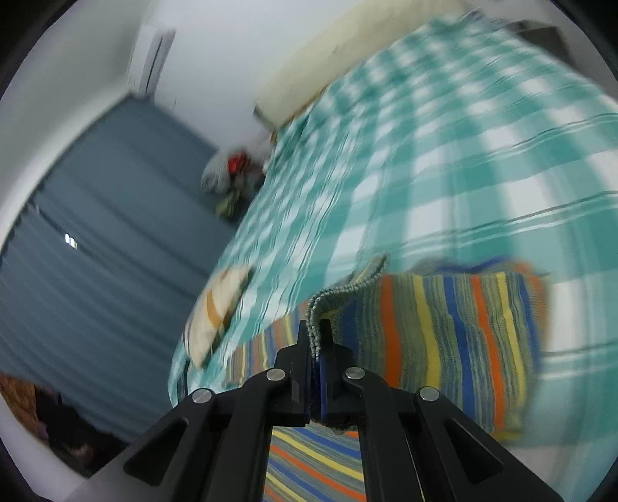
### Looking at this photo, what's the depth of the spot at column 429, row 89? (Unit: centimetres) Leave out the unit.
61

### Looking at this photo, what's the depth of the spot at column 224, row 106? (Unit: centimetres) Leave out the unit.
166

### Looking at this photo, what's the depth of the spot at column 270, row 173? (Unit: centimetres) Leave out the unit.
152

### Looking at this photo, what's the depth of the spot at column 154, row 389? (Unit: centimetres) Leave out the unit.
146

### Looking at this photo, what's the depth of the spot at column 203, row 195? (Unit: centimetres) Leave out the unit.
198

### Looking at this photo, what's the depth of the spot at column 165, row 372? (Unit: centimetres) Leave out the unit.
157

